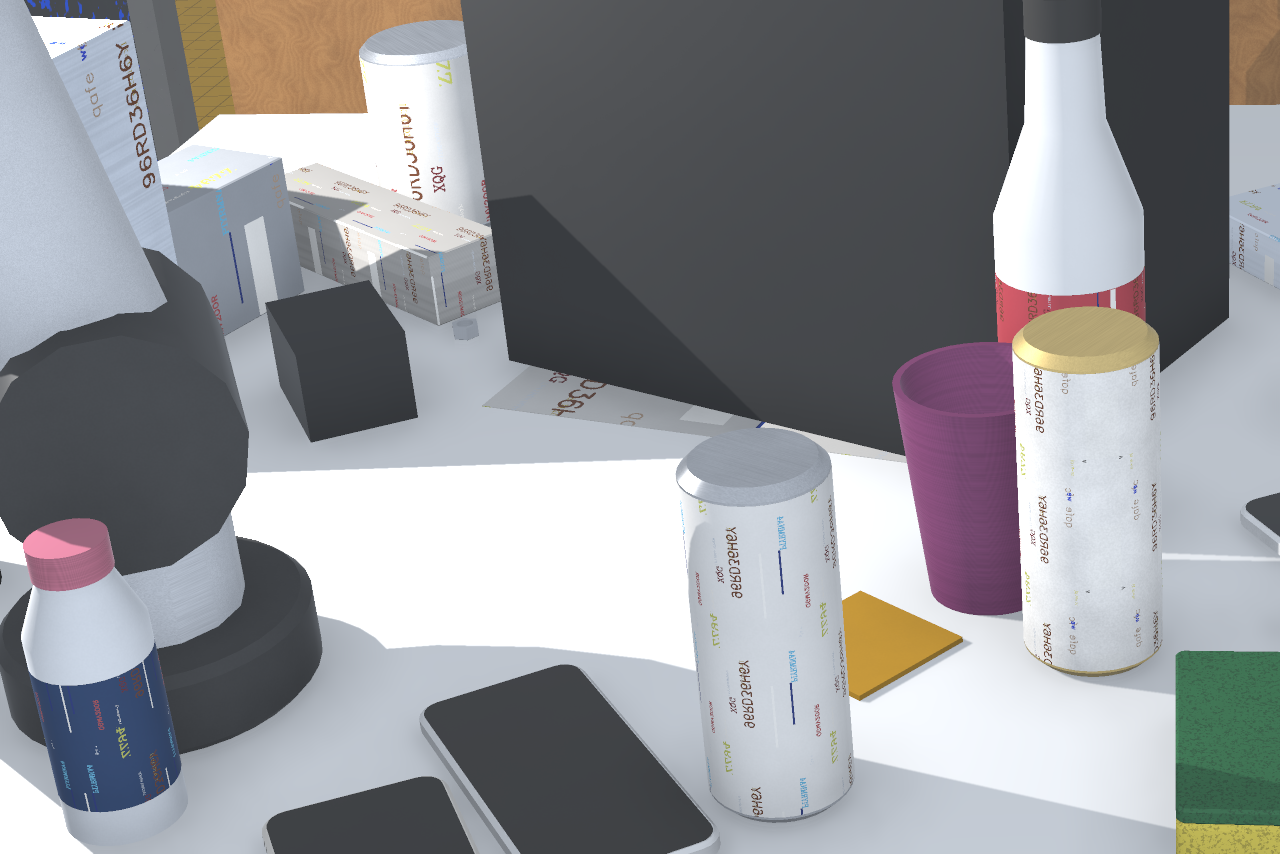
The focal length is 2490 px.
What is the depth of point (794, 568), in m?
0.837
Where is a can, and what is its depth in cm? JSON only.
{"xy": [767, 622], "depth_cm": 84.4}
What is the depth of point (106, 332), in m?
0.903
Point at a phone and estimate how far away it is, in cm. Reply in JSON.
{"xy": [563, 770], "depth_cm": 91.3}
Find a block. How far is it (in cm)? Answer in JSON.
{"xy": [341, 360], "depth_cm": 119.7}
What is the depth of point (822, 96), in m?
1.078
